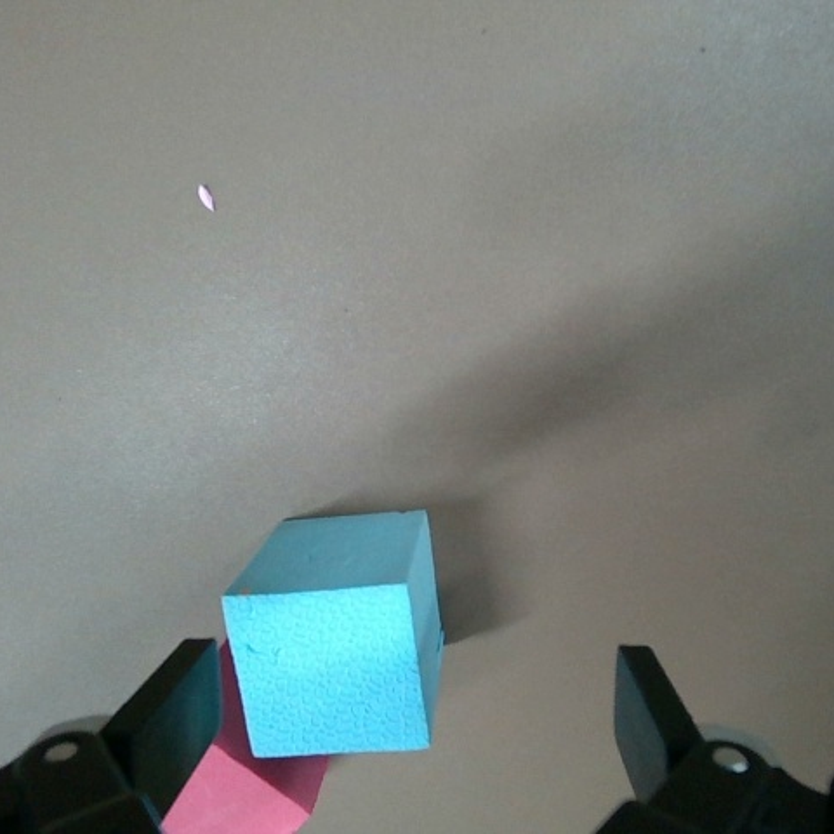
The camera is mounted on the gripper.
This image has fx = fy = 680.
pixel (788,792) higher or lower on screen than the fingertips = lower
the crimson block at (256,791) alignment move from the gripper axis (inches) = left by 2 / down by 3
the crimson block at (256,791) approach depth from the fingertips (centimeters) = 6
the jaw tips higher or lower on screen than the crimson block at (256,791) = higher
